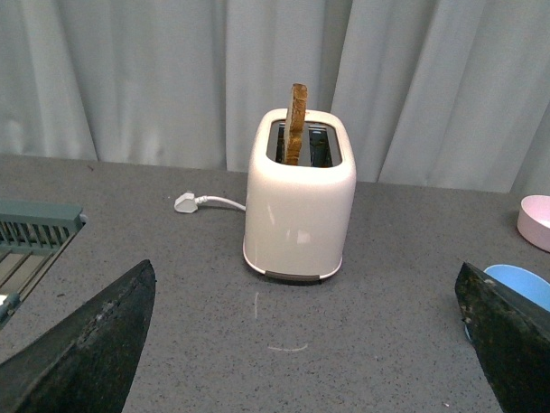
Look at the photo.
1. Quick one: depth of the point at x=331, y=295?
around 471 millimetres
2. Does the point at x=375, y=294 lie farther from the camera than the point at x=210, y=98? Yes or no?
no
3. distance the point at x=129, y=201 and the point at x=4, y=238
around 215 millimetres
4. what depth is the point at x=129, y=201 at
around 624 millimetres
